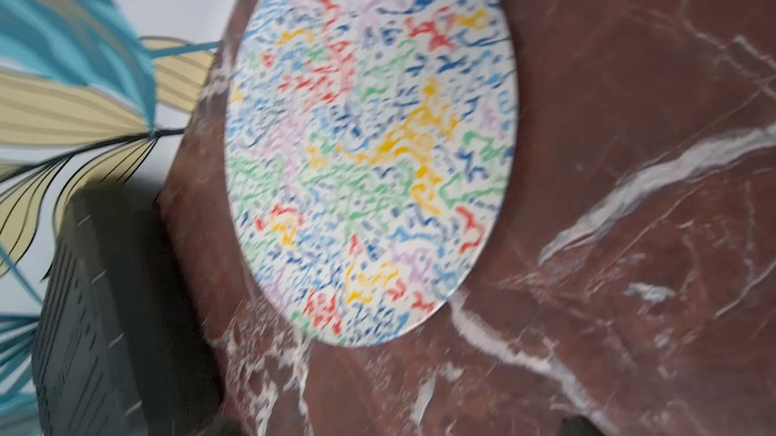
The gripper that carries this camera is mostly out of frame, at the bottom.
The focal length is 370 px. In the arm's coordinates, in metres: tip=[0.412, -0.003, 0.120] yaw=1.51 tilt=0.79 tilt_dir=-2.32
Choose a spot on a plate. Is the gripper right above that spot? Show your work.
Plate: pixel (372, 105)
Going straight down, the gripper lands at: (539, 337)
Gap right in the image ~ -0.099 m
Gap up in the image ~ 0.119 m
Image right, in the arm's axes = (cos(yaw), sin(yaw)) = (cos(1.51), sin(1.51)) = (0.061, 0.998)
Image up, in the arm's axes = (-sin(yaw), cos(yaw)) = (-0.998, 0.061)
Move = gap right * image right + gap up * image up = -0.099 * (0.061, 0.998) + 0.119 * (-0.998, 0.061) = (-0.125, -0.092) m
Goal = tip + move = (0.412, -0.003) + (-0.125, -0.092) = (0.287, -0.095) m
Distance to move = sqrt((-0.125)**2 + (-0.092)**2) = 0.155 m
Lined up (within 0.02 m)? 0.155 >= 0.02, so no
